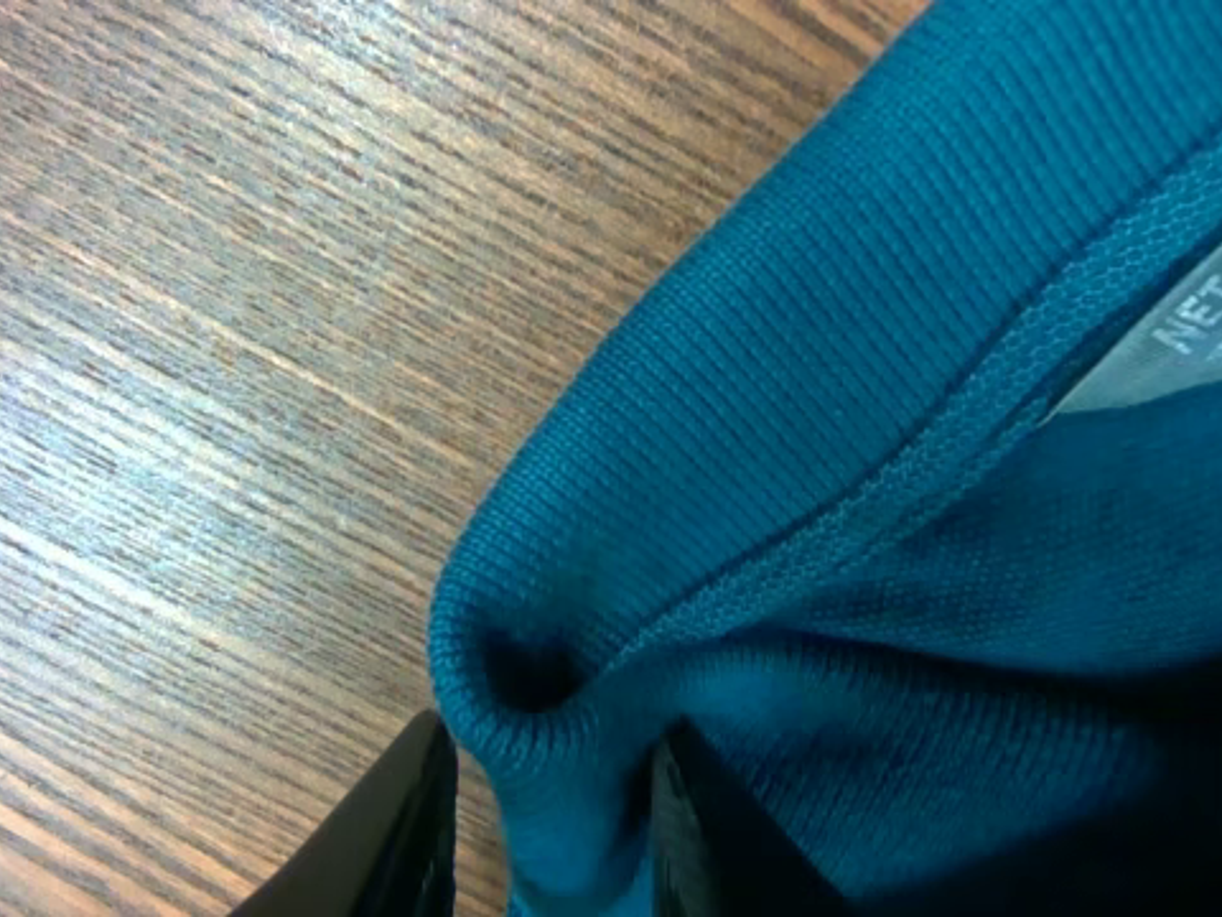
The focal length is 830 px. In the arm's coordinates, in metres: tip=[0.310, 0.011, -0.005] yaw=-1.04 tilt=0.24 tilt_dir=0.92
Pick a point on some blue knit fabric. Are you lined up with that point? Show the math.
Blue knit fabric: at (996, 622)
Spot straight below the gripper: (551, 752)
Gap right in the picture ~ 0.048 m
Gap up in the picture ~ 0.018 m
Picture right, in the arm's axes = (cos(yaw), sin(yaw)) = (cos(-1.04), sin(-1.04)) = (0.506, -0.862)
Picture up, in the arm's axes = (-sin(yaw), cos(yaw)) = (0.862, 0.506)
Move = gap right * picture right + gap up * picture up = 0.048 * (0.506, -0.862) + 0.018 * (0.862, 0.506) = (0.040, -0.032) m
New position = tip + move = (0.310, 0.011) + (0.040, -0.032) = (0.350, -0.021) m
Length of the move = sqrt(0.040**2 + (-0.032)**2) = 0.051 m
Lined up (within 0.02 m)? 0.051 >= 0.02, so no
